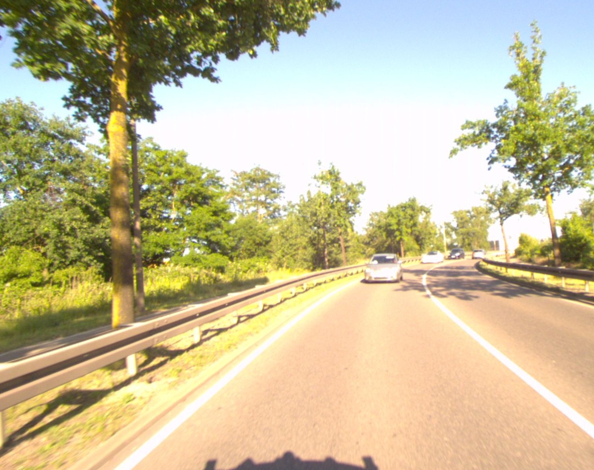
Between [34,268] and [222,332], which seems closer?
[222,332]

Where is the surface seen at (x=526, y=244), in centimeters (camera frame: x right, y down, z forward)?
(2511, 100, 4510)

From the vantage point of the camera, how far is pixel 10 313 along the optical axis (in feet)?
50.9

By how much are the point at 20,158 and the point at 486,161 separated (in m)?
22.5

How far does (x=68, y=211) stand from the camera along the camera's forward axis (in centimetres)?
2673

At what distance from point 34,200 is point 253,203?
32839mm

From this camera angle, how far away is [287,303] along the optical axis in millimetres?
13661

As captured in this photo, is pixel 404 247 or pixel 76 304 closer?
pixel 76 304

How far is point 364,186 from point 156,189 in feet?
51.7

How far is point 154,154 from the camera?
35.9 metres

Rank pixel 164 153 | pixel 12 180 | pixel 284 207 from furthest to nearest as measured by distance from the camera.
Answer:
pixel 284 207, pixel 164 153, pixel 12 180

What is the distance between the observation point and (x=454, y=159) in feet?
62.5

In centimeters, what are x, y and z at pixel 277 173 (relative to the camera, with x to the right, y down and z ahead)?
(-180, -750, 5651)

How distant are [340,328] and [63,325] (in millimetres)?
8182

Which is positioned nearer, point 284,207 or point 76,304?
point 76,304

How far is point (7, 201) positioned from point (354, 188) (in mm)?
19559

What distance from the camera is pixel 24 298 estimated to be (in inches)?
646

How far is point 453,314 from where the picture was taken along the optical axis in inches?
415

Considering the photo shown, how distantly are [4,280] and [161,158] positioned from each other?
64.3ft

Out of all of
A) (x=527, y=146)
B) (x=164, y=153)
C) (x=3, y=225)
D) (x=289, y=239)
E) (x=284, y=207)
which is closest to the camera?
(x=527, y=146)

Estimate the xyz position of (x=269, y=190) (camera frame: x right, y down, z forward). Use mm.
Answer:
(-2761, -5278, 55132)

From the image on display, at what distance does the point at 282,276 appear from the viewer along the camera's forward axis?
98.7 feet

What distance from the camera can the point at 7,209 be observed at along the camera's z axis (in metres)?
21.7
